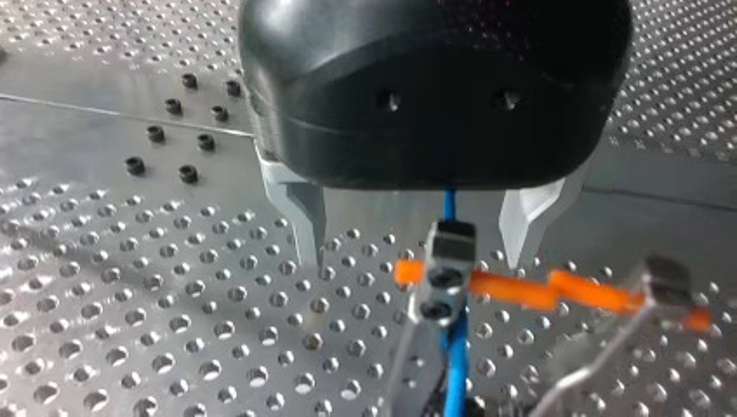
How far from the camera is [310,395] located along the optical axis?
0.223m

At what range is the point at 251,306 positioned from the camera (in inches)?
9.84

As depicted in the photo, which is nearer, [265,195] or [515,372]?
[515,372]

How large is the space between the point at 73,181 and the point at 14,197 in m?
0.029

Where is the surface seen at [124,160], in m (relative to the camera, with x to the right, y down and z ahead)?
(-0.144, -0.035, 0.307)

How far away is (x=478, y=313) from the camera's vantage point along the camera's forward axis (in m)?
0.261

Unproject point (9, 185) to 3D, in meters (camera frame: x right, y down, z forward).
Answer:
(-0.195, -0.019, 0.285)

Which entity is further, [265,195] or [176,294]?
[265,195]

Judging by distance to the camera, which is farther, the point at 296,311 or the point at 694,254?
the point at 694,254

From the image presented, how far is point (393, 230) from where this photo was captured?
29.3cm

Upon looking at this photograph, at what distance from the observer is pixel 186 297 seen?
0.249m

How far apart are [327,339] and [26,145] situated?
21.5cm

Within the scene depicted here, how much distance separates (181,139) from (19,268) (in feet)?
0.378

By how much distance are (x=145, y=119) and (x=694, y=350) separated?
337mm

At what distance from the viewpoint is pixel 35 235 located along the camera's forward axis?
26.4cm

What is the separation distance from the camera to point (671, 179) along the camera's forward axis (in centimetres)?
35.3

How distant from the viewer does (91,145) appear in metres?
0.313
